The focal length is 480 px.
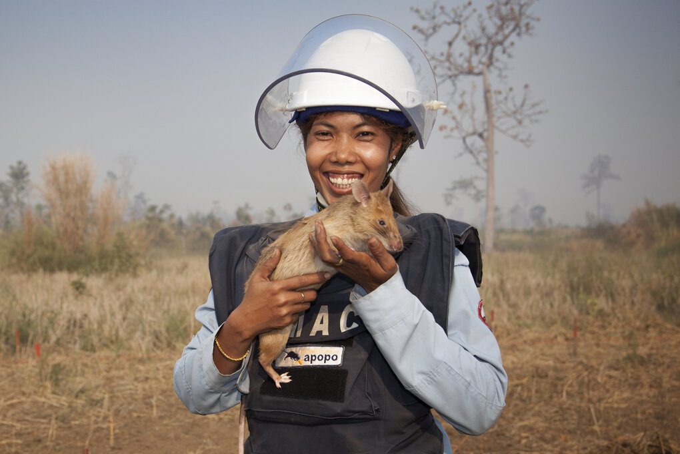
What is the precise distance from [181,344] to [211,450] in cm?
326

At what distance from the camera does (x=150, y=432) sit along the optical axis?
5.34m

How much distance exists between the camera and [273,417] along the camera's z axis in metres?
1.83

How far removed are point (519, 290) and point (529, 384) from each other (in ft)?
14.0

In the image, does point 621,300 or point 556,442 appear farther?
point 621,300

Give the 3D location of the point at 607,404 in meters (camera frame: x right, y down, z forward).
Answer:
(3.30, 2.18, 5.91)

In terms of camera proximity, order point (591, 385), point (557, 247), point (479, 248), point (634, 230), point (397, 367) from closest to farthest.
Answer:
point (397, 367) → point (479, 248) → point (591, 385) → point (557, 247) → point (634, 230)

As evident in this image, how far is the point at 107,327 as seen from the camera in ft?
26.1

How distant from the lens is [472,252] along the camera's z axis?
202 centimetres

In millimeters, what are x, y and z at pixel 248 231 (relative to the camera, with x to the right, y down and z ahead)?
(-440, 21, 2301)

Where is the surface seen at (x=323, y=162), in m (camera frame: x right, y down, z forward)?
(-0.08, -0.30, 2.24)

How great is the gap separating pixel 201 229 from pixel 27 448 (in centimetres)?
2102

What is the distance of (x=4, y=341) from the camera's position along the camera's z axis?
7.65 m

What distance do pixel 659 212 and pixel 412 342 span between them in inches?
878

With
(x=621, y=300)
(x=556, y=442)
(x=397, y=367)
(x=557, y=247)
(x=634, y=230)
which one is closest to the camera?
(x=397, y=367)

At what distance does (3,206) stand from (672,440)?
42196 millimetres

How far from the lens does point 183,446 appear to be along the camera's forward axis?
5051 millimetres

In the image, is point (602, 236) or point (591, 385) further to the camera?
point (602, 236)

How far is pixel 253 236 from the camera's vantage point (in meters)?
2.31

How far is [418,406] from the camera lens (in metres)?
1.84

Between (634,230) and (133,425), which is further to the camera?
(634,230)

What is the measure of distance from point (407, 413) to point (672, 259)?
14049 mm

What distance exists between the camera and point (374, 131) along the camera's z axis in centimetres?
221
